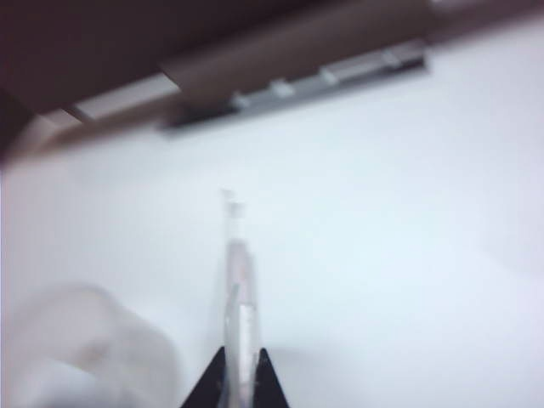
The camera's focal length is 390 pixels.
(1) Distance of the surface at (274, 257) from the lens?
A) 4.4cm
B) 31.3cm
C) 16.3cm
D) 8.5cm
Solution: B)
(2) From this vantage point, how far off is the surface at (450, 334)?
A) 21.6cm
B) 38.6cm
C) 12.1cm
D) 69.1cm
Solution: A)
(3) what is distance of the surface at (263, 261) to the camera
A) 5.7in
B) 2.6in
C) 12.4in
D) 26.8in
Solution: C)
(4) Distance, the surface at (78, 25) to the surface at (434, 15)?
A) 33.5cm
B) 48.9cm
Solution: B)
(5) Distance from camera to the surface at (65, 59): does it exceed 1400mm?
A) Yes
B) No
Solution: B)
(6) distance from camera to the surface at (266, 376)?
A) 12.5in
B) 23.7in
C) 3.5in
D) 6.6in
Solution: C)
